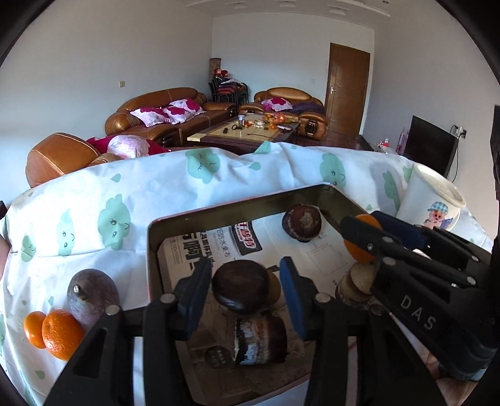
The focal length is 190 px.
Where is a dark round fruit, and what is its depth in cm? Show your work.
Location: (242, 287)
Edges: (215, 272), (267, 298)
Apparent span = √((267 - 215)² + (298 - 272)²) = 58 px
Real span ≈ 3.2 cm
Depth = focal length · real span / apparent span = 190 · 3.2 / 58 = 10.5 cm
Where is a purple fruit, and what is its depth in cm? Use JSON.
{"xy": [92, 294], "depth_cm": 9.5}
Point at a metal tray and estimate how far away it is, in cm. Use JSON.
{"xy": [150, 250], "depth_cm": 13.1}
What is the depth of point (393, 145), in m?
2.069
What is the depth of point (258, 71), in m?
3.260
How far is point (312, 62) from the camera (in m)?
2.831
